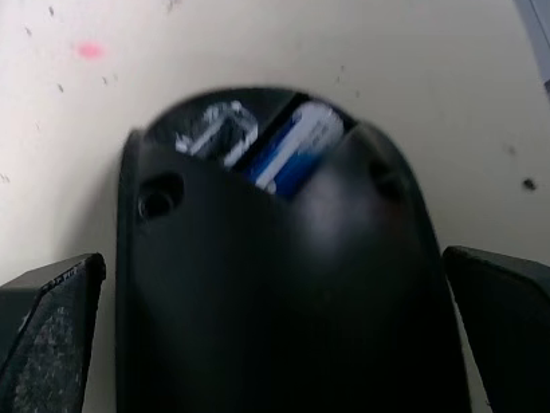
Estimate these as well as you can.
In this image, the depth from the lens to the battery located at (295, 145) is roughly 4.3 inches.
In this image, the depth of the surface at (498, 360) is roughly 3.5 inches.
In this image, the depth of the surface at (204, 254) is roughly 3.5 inches.
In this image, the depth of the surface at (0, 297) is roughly 2.8 inches.
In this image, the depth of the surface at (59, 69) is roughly 5.0 inches.
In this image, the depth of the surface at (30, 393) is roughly 2.5 inches.
